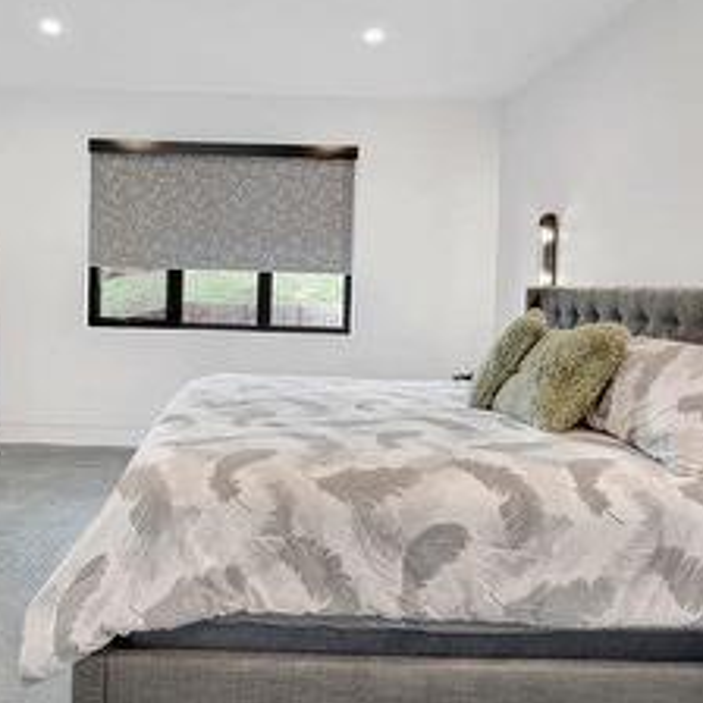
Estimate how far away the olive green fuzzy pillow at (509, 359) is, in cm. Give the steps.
Edges: (539, 310), (470, 405)
Physical span ≈ 45.4 cm
Span in pixels = √((539 - 470)² + (405 - 310)²) = 117 px
Focal length ≈ 750 px
Distance from the camera = focal length × physical span / span in pixels = 750 × 45.4 / 117 = 291.0 cm
